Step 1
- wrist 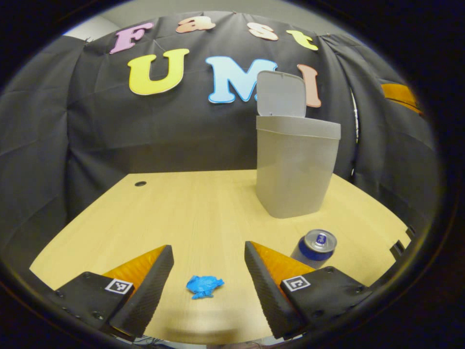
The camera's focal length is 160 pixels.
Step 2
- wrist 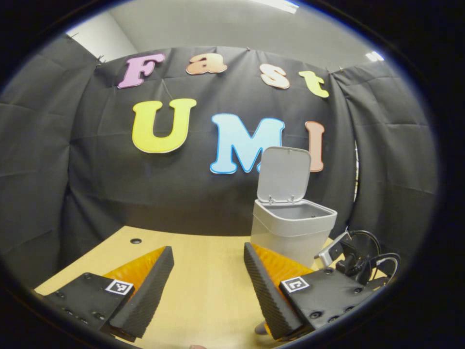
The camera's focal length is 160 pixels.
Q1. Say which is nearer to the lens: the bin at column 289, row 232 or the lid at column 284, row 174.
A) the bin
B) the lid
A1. A

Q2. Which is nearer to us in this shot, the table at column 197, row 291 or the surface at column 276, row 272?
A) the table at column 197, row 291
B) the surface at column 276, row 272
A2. B

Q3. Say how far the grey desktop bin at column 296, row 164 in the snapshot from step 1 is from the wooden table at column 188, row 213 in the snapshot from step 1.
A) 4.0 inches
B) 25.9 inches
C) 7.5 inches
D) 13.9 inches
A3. D

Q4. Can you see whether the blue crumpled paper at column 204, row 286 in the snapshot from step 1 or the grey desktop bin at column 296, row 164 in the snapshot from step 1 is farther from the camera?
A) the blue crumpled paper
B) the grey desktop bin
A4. B

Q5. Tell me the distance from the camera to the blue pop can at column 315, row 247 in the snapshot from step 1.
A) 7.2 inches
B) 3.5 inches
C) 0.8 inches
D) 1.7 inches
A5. A

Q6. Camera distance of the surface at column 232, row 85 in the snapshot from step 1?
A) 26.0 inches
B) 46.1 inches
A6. A

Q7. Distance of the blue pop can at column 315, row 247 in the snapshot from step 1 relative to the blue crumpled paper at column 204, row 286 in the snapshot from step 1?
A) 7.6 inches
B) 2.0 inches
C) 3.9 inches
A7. A

